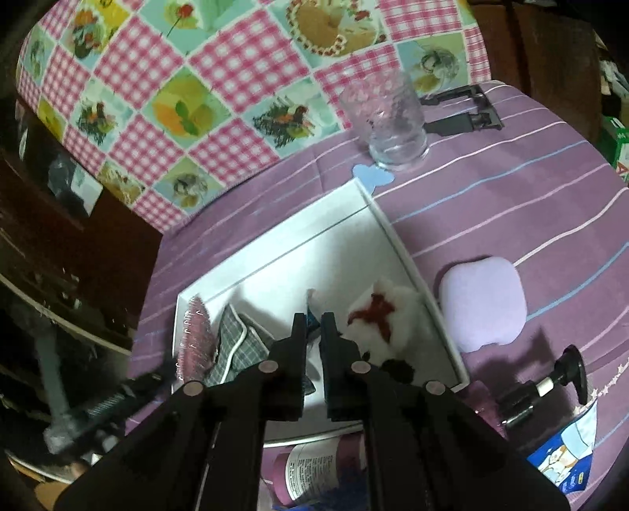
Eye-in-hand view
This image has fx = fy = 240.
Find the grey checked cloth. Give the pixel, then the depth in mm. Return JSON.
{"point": [236, 334], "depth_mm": 200}

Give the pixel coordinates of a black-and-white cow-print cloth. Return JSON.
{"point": null}

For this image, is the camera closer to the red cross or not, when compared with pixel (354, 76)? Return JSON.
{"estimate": true}

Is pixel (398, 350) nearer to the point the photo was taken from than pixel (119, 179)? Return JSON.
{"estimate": true}

